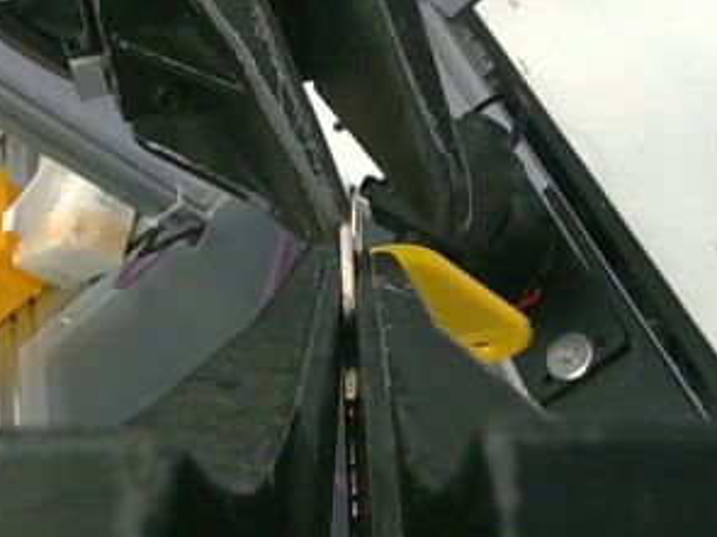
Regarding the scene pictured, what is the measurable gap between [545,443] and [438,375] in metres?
0.06

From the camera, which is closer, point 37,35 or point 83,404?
point 37,35

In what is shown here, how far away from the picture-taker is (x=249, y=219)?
84.2cm

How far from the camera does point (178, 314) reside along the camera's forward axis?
850mm

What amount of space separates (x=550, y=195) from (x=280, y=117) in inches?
20.09

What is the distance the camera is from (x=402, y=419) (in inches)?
3.29

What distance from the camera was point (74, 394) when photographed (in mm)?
894

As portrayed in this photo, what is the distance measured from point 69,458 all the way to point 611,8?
0.71 m

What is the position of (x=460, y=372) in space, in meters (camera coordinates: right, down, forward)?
(0.010, 0.010, 0.096)

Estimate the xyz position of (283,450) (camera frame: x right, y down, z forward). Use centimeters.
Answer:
(-0.6, 1.3, 7.4)

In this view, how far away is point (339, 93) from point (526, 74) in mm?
538

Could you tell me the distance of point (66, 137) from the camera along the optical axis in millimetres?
783

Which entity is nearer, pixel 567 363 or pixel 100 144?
pixel 567 363

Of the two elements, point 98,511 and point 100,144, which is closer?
point 98,511

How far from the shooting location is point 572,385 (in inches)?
23.01

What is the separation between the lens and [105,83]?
222 mm

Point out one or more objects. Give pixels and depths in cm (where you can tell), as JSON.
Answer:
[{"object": "yellow keyring tag", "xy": [458, 302]}, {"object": "black rail", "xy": [625, 266], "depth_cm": 60.5}]

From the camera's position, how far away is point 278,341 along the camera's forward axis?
10.4 cm
